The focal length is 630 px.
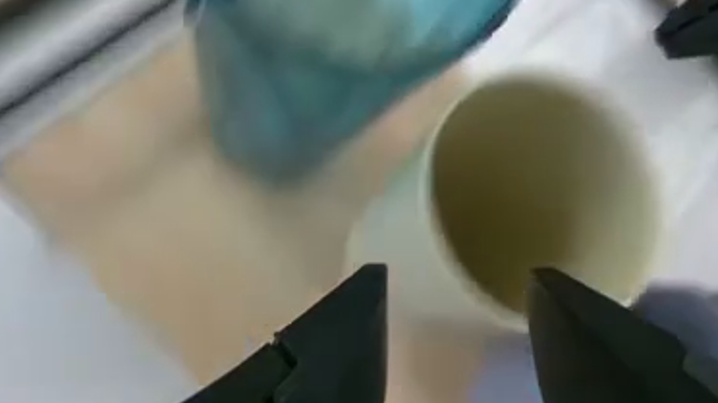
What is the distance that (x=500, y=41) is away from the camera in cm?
52.5

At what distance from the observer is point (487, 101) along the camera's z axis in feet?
0.623

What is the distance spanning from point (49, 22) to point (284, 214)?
258 mm

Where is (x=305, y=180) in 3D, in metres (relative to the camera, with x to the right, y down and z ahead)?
(-0.024, -0.010, 0.297)

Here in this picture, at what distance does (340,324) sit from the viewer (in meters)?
0.080

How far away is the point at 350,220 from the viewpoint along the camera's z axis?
0.298 metres

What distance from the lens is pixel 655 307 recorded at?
0.228 metres

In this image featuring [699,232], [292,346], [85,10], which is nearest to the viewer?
[292,346]

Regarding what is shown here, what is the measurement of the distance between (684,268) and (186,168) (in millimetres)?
431

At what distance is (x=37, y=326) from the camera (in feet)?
1.275

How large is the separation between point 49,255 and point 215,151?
177 mm

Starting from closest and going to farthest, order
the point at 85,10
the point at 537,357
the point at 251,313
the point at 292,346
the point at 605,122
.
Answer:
1. the point at 292,346
2. the point at 537,357
3. the point at 605,122
4. the point at 251,313
5. the point at 85,10

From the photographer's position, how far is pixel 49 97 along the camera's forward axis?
274 mm

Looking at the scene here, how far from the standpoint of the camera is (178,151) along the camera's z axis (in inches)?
11.17

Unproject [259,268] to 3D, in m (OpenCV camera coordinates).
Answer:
(-0.043, 0.030, 0.282)

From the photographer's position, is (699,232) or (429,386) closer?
(429,386)

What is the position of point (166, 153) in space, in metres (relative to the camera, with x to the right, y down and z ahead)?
(-0.084, -0.022, 0.282)

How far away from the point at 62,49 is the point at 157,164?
207 millimetres

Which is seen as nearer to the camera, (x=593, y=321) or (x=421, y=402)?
(x=593, y=321)

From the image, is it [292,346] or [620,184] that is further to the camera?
[620,184]

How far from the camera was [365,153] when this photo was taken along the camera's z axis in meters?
0.309

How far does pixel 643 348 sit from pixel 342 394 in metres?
0.036
